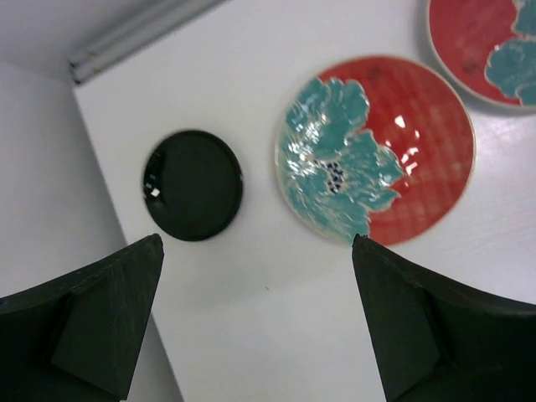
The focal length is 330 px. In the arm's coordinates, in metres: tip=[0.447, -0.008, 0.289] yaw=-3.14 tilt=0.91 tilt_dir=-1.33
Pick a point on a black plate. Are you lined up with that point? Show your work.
Black plate: at (193, 176)
Going straight down, the gripper lands at: (325, 217)
Error right in the image ≈ -0.178 m
Error up in the image ≈ 0.054 m
Image right, in the arm's axes = (cos(yaw), sin(yaw)) = (cos(-3.14), sin(-3.14)) = (-1.000, -0.002)
Image up, in the arm's axes = (-sin(yaw), cos(yaw)) = (0.002, -1.000)
Move = error right × image right + error up × image up = -0.178 × (-1.000, -0.002) + 0.054 × (0.002, -1.000) = (0.178, -0.054) m
Target = tip + move = (0.447, -0.008) + (0.178, -0.054) = (0.625, -0.062) m
Distance to move = √(0.178² + (-0.054)²) = 0.186 m
Lined up (within 0.02 m)? 0.186 ≥ 0.02, so no
